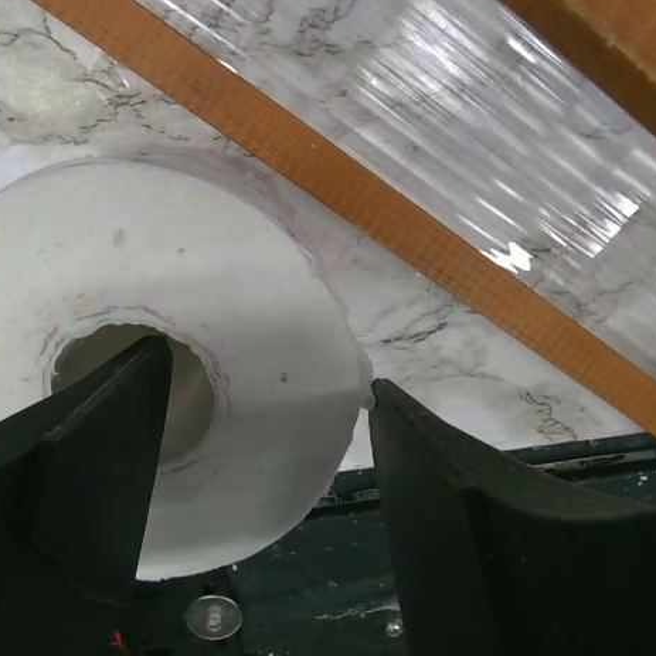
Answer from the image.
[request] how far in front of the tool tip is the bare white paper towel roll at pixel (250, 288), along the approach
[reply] Looks like 0.5cm.
